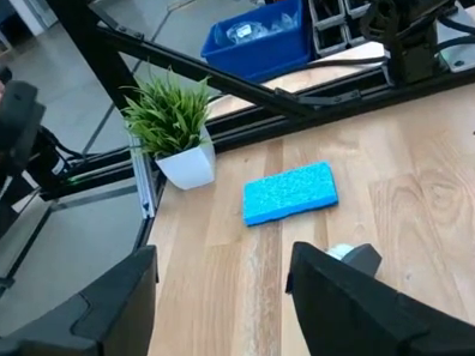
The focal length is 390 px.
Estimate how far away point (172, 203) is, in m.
0.556
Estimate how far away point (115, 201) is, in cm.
222.8
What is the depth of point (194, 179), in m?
0.541
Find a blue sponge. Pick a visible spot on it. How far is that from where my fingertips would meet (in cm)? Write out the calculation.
Where the fingertips would meet: at (220, 258), depth ~ 10.9 cm
Blue sponge: at (296, 191), depth ~ 43.6 cm
Ahead = object depth - fingertip depth = 43.6 - 10.9 = 32.7 cm
Right of the fingertips ~ 11.8 cm
Down from the fingertips ~ -2.0 cm
Straight-line distance = sqrt(ahead**2 + right**2 + down**2) = sqrt(32.7**2 + 11.8**2 + (-2.0)**2) = 34.8 cm
